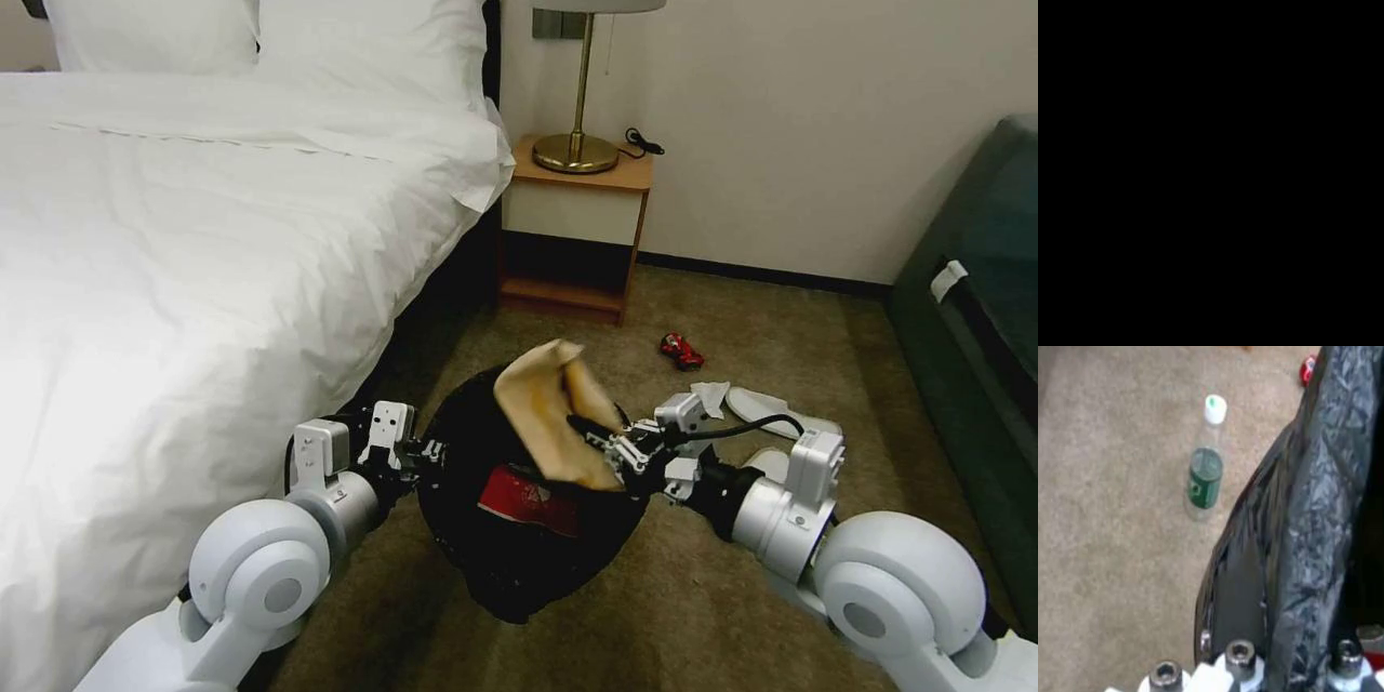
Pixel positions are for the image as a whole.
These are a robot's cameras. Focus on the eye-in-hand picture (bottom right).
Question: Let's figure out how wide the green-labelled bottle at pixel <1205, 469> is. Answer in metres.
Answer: 0.05 metres

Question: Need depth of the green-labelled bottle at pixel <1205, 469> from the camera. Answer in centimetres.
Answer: 62 centimetres

